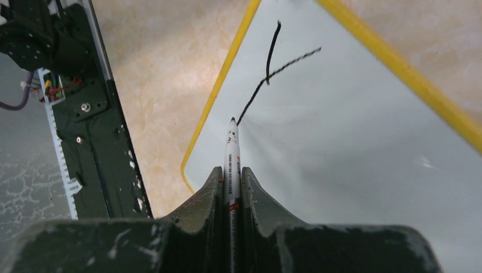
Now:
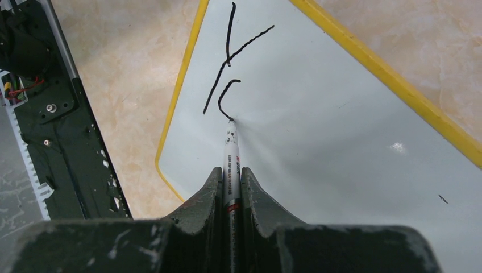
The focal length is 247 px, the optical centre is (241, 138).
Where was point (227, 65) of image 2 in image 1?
[266, 82]
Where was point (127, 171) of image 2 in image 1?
[152, 173]
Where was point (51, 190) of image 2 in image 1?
[79, 186]
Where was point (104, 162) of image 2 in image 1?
[130, 163]
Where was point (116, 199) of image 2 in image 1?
[139, 200]
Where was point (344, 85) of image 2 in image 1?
[394, 114]
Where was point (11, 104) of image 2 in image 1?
[50, 102]
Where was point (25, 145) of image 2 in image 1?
[60, 141]
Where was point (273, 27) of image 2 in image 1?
[320, 48]
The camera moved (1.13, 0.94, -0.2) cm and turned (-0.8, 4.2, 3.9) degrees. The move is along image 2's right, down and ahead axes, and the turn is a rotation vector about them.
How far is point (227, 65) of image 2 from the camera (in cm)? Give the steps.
In image 1: (266, 82)
Lens distortion: small
Without the rotation = (266, 82) rotated by (0.8, -4.2, -3.9) degrees = (244, 78)
Parallax in x = 244 - 227 = 17 px
Pixels from centre = 244 - 241 = 3 px
Depth = (focal length * move right - pixels from centre * move ahead) / parallax = (247 * 1.13 - 3 * (-0.2)) / 17 = (279.11 - (-0.6)) / 17 = 279.71 / 17 = 16.5 cm
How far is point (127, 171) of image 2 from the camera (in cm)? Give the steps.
In image 1: (152, 173)
Lens distortion: small
Without the rotation = (152, 173) rotated by (0.8, -4.2, -3.9) degrees = (134, 177)
Parallax in x = 134 - 127 = 7 px, too small to triangulate
Depth by eye ~ 36.4 cm
